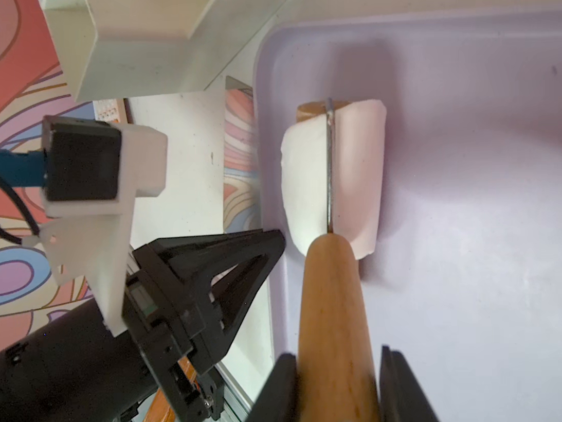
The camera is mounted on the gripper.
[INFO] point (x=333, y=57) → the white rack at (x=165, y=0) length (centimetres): 10.0
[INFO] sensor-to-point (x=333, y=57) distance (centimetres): 17.7
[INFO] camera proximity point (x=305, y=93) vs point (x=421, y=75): point (x=421, y=75)
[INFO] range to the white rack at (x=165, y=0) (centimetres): 19.9
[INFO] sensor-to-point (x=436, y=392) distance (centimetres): 18.5
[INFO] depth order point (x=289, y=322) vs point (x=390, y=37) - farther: point (x=289, y=322)
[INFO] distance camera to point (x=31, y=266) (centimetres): 66.7
